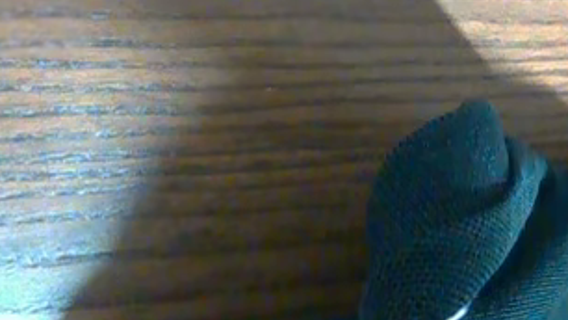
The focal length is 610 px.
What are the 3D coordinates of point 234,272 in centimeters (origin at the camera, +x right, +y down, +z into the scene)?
(-1.3, 3.2, 17.9)

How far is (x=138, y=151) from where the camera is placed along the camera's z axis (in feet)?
0.539

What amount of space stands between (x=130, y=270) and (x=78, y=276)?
12 mm

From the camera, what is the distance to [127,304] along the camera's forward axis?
0.171 m

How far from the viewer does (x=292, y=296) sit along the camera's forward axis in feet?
0.609

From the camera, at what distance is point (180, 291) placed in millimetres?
175

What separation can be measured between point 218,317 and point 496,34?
12.3cm

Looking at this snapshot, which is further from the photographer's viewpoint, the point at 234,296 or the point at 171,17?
the point at 234,296

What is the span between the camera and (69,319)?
16.8cm

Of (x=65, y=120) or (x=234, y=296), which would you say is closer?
(x=65, y=120)

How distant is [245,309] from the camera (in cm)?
18.2

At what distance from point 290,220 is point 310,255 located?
1.3cm

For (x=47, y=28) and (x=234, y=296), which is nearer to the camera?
(x=47, y=28)

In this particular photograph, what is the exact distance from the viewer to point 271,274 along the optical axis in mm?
182

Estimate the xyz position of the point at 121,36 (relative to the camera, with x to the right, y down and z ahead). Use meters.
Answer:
(-0.039, -0.031, 0.157)

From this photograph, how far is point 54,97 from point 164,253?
0.049m

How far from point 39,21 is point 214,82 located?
0.042 m

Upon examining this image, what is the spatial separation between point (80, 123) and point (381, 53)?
8.4 centimetres

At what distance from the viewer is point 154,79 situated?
16.2 cm

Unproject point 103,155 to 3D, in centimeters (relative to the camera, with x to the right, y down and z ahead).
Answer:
(-4.5, -0.1, 16.2)

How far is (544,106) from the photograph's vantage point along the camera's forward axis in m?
0.200
